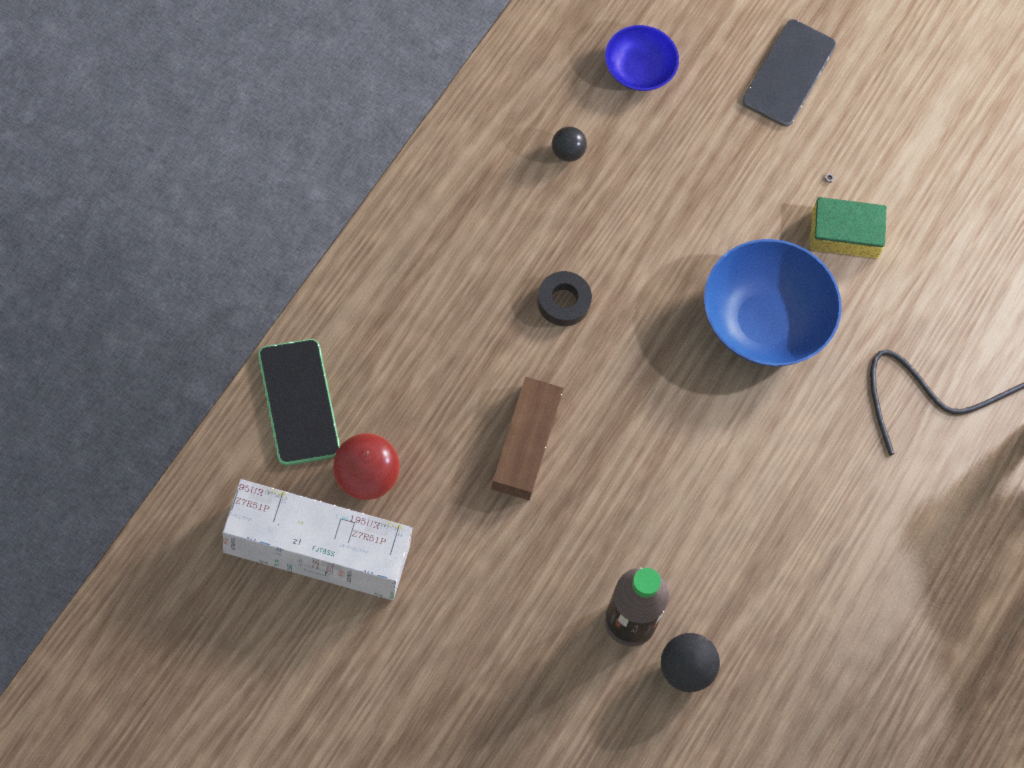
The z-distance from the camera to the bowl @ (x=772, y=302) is three hundred twenty-two centimetres.
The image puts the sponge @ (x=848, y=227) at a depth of three hundred twenty-three centimetres.
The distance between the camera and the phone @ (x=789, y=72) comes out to three hundred thirty-four centimetres.
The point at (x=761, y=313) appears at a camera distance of three hundred twenty-one centimetres.
